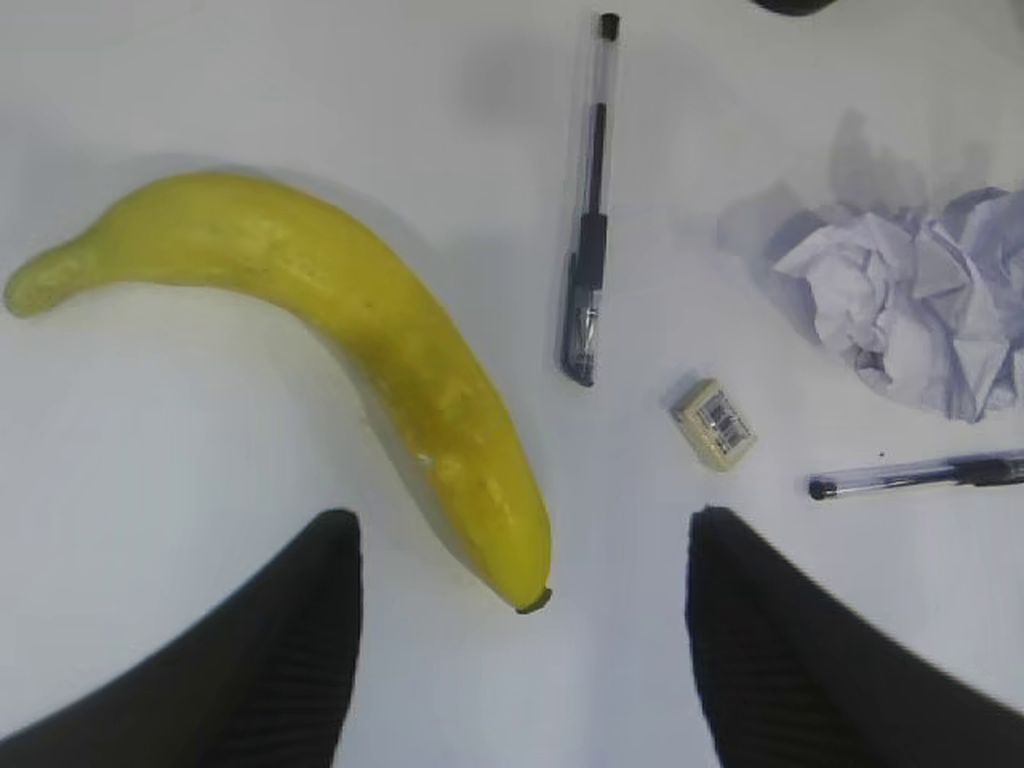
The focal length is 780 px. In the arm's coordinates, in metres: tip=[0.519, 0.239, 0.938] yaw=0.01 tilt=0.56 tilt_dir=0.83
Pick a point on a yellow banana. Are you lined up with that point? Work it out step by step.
Yellow banana: pixel (258, 239)
Where the gripper would land: (336, 463)
Gap right in the picture ≈ -0.028 m
Gap up in the picture ≈ 0.069 m
Picture right, in the arm's axes = (cos(yaw), sin(yaw)) = (cos(0.01), sin(0.01)) = (1.000, 0.010)
Picture up, in the arm's axes = (-sin(yaw), cos(yaw)) = (-0.010, 1.000)
Move = gap right × picture right + gap up × picture up = -0.028 × (1.000, 0.010) + 0.069 × (-0.010, 1.000) = (-0.029, 0.069) m
Target = tip + move = (0.519, 0.239) + (-0.029, 0.069) = (0.490, 0.308) m
Distance to move = √((-0.029)² + 0.069²) = 0.075 m
Lined up (within 0.02 m)? 0.075 ≥ 0.02, so no
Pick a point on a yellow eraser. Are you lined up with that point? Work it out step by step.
Yellow eraser: pixel (720, 432)
Where the gripper would land: (336, 463)
Gap right in the picture ≈ 0.151 m
Gap up in the picture ≈ 0.008 m
Picture right, in the arm's axes = (cos(yaw), sin(yaw)) = (cos(0.01), sin(0.01)) = (1.000, 0.010)
Picture up, in the arm's axes = (-sin(yaw), cos(yaw)) = (-0.010, 1.000)
Move = gap right × picture right + gap up × picture up = 0.151 × (1.000, 0.010) + 0.008 × (-0.010, 1.000) = (0.151, 0.010) m
Target = tip + move = (0.519, 0.239) + (0.151, 0.010) = (0.670, 0.249) m
Distance to move = √(0.151² + 0.010²) = 0.151 m
Lined up (within 0.02 m)? 0.151 ≥ 0.02, so no
